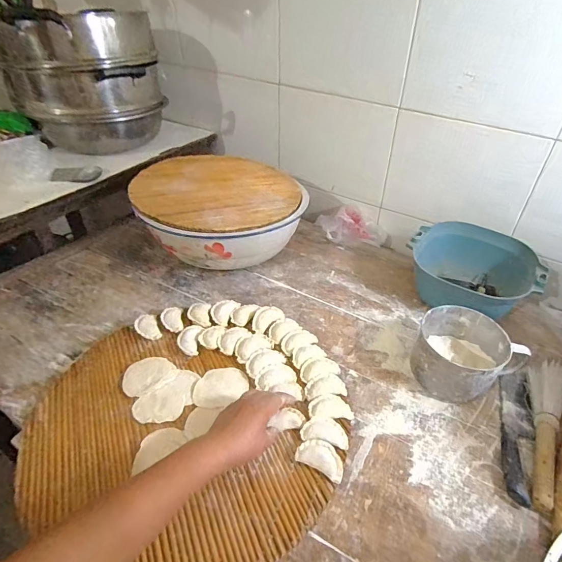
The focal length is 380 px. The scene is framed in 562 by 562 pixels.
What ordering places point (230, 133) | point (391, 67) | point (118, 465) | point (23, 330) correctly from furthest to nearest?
point (230, 133) → point (391, 67) → point (23, 330) → point (118, 465)

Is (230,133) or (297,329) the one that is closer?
(297,329)

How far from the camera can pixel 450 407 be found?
1.899 feet

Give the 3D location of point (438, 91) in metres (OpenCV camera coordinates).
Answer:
(0.345, -0.407, 0.809)

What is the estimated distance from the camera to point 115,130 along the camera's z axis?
3.290 ft

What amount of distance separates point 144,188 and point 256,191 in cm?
22.8

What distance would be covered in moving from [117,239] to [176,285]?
0.720 ft

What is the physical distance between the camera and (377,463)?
1.670 ft

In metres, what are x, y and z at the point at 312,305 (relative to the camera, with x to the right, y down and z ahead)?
(0.069, 0.052, 0.763)

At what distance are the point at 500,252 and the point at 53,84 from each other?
104.5 centimetres

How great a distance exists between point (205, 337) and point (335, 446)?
285mm

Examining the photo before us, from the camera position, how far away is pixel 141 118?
1.028 meters

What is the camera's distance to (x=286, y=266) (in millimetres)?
870

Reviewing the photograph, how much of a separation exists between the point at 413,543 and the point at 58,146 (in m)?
1.096

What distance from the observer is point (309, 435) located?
0.515 metres

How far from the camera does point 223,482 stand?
477 millimetres

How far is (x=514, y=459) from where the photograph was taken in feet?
1.619

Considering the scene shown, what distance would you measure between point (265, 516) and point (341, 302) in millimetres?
430

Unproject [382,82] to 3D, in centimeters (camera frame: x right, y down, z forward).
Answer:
(23.3, -44.3, 85.5)

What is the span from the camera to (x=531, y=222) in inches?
31.66

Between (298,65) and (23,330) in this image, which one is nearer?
(23,330)

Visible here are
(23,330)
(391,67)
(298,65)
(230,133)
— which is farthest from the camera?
(230,133)
